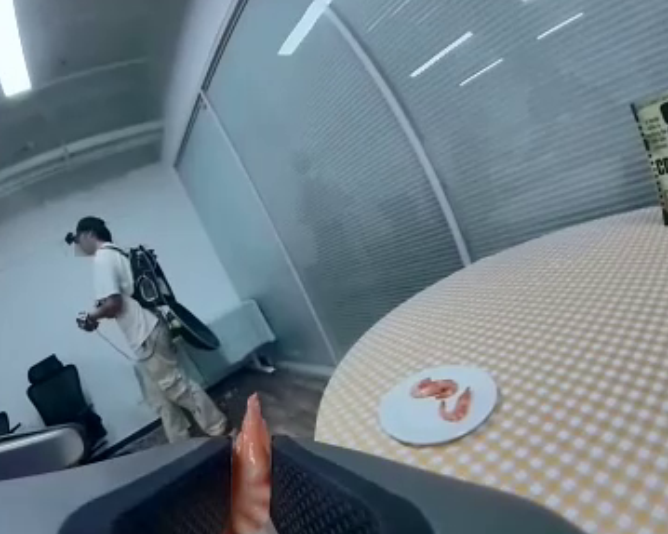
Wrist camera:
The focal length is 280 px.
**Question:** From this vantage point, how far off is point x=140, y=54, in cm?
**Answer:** It's 196.4 cm away.

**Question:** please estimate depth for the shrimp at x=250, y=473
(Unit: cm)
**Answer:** About 8.7 cm from the camera.

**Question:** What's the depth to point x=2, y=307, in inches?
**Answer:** About 54.3 in.

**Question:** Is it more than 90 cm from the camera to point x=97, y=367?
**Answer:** yes

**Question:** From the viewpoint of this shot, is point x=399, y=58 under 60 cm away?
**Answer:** no

